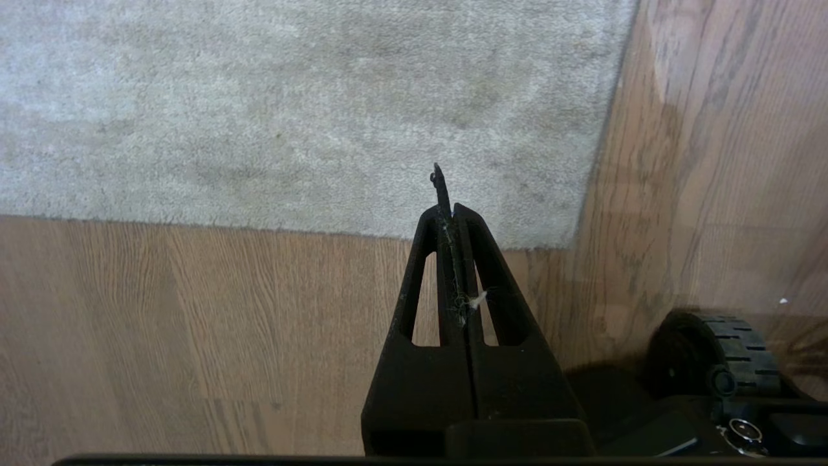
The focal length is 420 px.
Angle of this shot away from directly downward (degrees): 24
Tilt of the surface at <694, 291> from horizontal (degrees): 0
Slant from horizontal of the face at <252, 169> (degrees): 0
